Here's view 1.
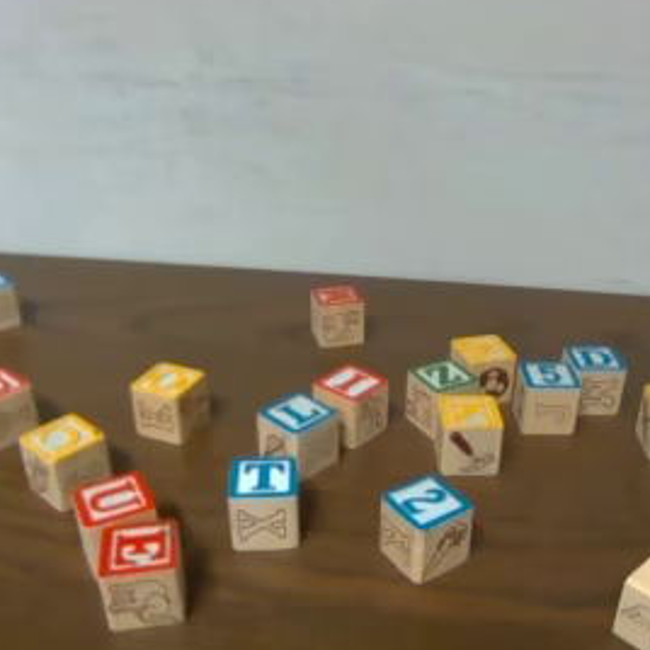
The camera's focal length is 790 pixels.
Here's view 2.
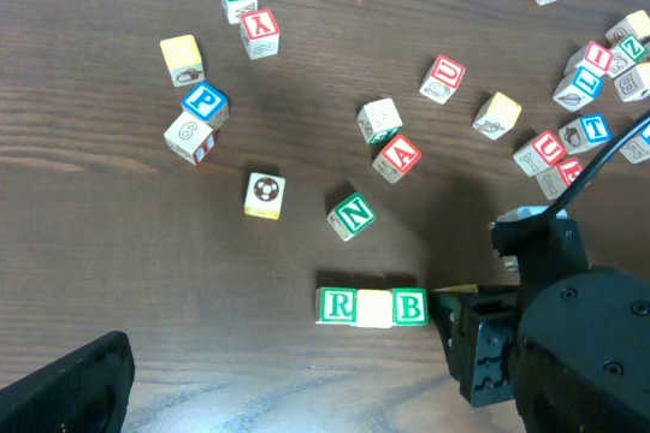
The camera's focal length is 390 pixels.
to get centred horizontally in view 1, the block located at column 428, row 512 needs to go left.
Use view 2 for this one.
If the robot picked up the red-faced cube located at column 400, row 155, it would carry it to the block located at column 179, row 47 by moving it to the left in the frame.
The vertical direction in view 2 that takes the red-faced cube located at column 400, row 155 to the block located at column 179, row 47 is up.
